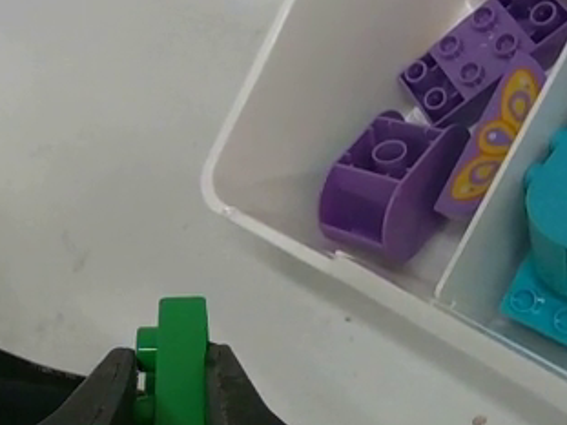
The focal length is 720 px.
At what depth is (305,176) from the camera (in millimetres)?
298

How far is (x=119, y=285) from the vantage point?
1.334 ft

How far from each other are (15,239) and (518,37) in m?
0.335

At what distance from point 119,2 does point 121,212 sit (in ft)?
0.465

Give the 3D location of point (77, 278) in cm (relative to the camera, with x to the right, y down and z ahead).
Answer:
(-12.6, 4.0, 42.8)

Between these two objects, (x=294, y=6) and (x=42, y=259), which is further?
(x=42, y=259)

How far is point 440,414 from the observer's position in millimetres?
292

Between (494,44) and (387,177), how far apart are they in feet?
0.227

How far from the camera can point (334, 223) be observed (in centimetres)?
28.3

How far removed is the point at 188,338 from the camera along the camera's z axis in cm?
13.8

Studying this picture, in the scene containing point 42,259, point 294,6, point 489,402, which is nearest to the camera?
point 294,6

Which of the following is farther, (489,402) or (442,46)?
(442,46)

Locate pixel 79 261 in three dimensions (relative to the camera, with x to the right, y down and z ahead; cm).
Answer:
(-12.5, 3.0, 43.0)

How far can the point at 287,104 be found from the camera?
0.908 ft

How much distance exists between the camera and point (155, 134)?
1.372 ft

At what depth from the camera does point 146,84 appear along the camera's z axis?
432mm

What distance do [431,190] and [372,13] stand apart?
72 mm

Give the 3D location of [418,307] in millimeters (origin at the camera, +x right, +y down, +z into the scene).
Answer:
(38, 27, 210)

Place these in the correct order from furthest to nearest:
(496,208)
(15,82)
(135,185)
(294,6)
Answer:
(15,82) > (135,185) > (294,6) > (496,208)

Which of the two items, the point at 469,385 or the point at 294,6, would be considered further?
the point at 469,385

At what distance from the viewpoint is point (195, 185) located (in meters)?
0.392

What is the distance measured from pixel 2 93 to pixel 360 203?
34.5cm
